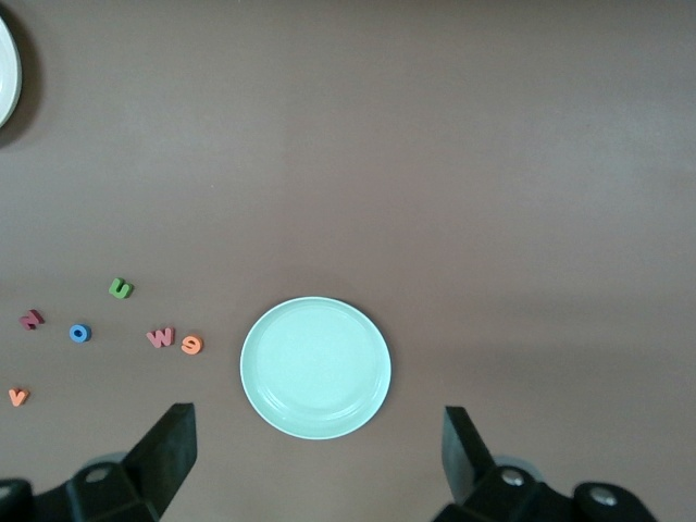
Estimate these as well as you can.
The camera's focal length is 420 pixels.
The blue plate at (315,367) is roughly 0.196 m across.
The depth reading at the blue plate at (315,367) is 0.569 m.
